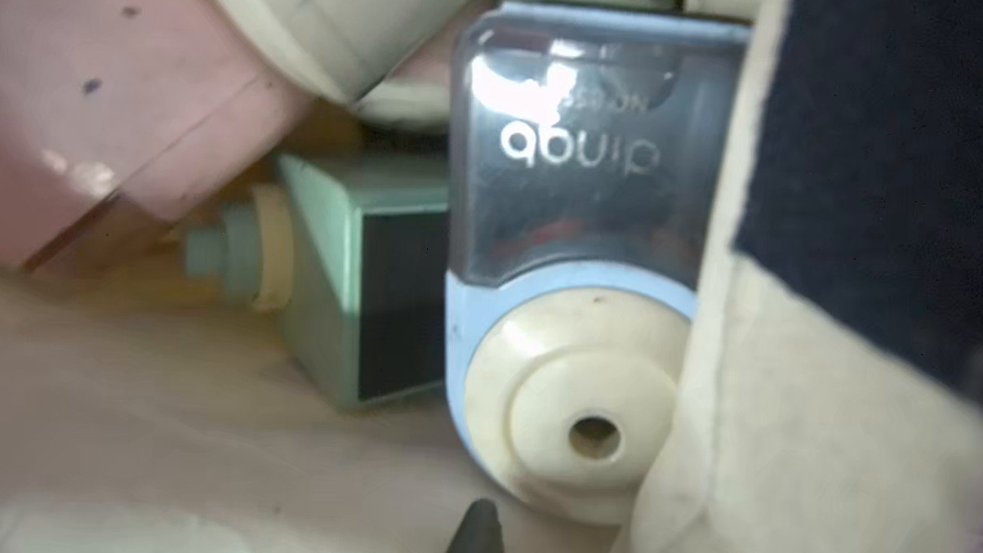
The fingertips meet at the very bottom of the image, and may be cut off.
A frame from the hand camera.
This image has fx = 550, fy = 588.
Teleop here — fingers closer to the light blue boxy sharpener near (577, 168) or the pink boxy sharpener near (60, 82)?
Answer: light blue boxy sharpener
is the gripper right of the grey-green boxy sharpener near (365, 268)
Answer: Yes
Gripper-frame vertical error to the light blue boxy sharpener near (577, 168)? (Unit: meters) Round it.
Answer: up 0.05
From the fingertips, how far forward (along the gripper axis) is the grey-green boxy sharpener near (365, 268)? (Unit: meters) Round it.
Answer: 0.05
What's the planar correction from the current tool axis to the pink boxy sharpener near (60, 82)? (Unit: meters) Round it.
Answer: left 0.11 and up 0.06
